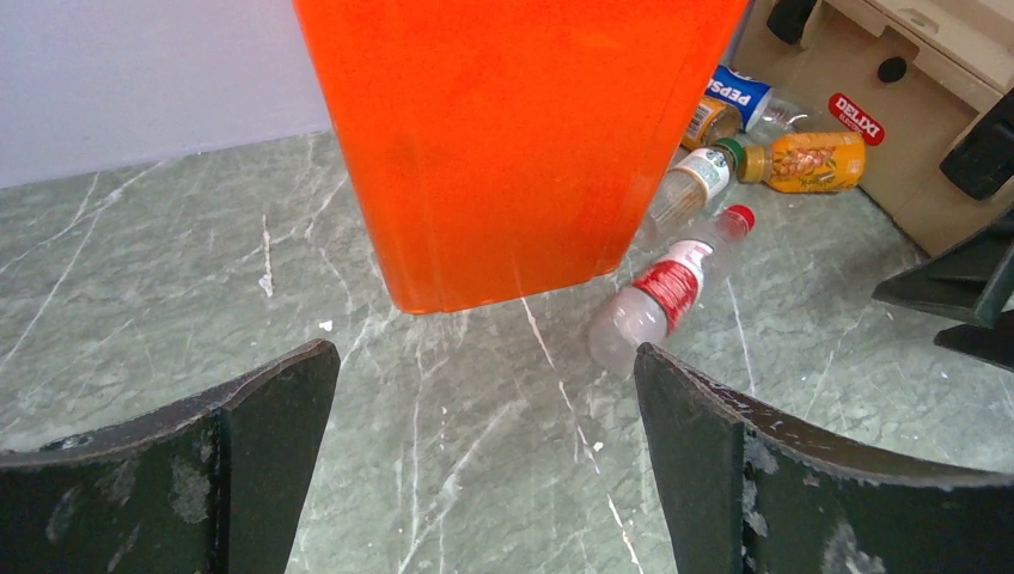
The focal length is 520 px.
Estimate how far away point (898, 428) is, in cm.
43.6
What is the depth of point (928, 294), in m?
0.34
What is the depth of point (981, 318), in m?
0.30
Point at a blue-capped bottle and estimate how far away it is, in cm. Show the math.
Location: (776, 116)
Endpoints: (743, 124), (769, 85)
Span in the image = √((769 − 743)² + (124 − 85)²) = 47 px
Real span ≈ 5.3 cm
Depth = focal length × real span ÷ span in the image = 520 × 5.3 ÷ 47 = 58.6 cm
